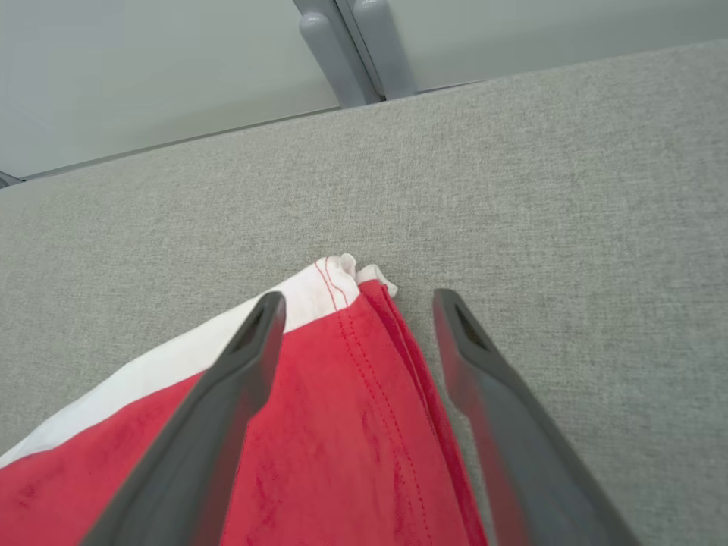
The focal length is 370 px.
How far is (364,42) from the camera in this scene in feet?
1.502

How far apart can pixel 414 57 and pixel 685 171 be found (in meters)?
0.407

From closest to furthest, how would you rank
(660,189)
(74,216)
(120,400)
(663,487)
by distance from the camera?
(663,487) → (660,189) → (120,400) → (74,216)

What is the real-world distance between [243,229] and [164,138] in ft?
2.041

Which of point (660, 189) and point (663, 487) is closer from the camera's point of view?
point (663, 487)

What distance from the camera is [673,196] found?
0.149m

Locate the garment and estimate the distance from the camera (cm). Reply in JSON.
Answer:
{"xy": [344, 425], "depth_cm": 14.2}

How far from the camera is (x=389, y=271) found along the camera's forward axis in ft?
0.581

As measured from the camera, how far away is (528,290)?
0.155m

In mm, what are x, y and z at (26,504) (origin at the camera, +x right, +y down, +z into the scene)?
(-160, 111, 164)

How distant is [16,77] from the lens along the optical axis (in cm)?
55.0

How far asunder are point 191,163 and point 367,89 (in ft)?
1.171

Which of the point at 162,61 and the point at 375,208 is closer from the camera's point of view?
the point at 375,208

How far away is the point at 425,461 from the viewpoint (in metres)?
0.131

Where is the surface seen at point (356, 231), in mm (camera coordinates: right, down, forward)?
(-4, -21, 191)

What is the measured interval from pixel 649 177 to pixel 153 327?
255 mm

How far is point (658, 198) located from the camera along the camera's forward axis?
15.0 centimetres

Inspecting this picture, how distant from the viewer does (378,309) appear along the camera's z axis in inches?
5.93
